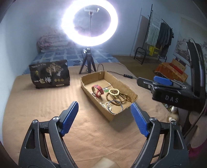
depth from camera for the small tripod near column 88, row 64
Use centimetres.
42.7 cm

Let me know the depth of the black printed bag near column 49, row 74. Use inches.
13.6 in

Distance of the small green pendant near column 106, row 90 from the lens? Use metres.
0.424 m

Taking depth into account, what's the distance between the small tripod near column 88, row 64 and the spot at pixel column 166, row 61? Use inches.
126.9 in

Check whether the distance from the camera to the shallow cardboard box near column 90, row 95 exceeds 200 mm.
Yep

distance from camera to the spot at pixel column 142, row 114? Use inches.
3.4 in

